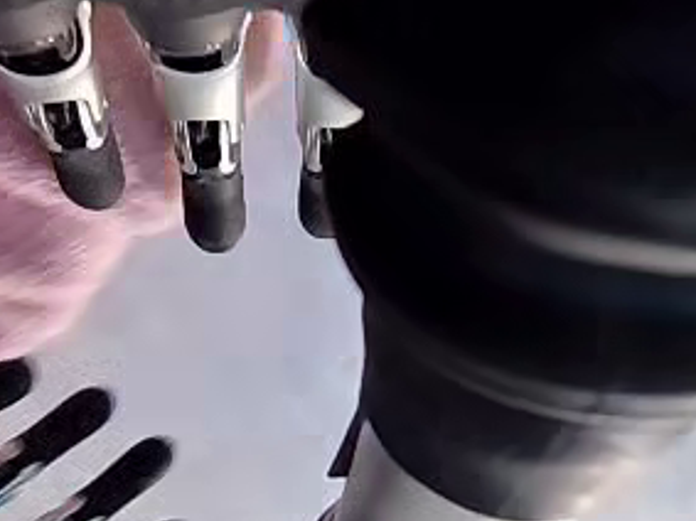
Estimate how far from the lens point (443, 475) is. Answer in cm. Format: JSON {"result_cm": 8.4}
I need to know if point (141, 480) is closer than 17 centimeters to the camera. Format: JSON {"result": false}
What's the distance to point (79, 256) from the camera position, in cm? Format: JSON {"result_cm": 20.2}
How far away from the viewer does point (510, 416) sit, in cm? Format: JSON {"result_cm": 6.8}
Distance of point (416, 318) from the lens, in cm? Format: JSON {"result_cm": 6.7}
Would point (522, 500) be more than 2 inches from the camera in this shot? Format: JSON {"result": true}
